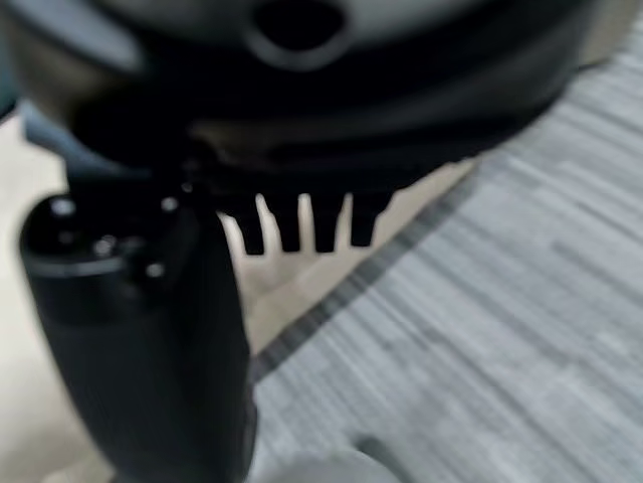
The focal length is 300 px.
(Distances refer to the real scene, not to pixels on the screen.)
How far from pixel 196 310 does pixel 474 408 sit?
0.654 metres

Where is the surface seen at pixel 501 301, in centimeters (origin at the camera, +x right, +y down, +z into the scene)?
(38.5, 10.5, 64.6)

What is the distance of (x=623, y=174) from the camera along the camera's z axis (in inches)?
28.64

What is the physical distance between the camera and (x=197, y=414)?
0.259 ft

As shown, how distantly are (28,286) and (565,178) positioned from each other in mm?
970

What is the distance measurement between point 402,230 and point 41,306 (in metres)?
0.722

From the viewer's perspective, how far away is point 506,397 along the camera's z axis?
571 millimetres

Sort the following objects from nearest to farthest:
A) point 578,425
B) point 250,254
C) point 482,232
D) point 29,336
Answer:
point 250,254, point 29,336, point 578,425, point 482,232

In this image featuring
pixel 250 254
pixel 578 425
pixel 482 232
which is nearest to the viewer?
pixel 250 254

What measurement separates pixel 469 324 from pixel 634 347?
0.302m

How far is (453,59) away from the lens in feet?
0.147

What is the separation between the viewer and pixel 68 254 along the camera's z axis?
0.061m

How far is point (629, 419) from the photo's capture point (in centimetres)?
53.1

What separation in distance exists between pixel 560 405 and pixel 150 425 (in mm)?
722

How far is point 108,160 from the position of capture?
0.063 metres

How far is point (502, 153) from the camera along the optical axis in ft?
2.592

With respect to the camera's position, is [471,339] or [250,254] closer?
[250,254]

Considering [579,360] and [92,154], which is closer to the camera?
[92,154]

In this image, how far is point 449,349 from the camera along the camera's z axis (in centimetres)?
62.0

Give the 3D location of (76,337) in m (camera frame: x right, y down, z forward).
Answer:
(-0.049, 0.017, 0.061)

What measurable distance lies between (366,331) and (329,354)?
0.093 meters

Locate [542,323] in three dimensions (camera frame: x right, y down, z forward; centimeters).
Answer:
(44.9, 14.6, 61.7)

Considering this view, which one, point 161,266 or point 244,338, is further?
point 244,338
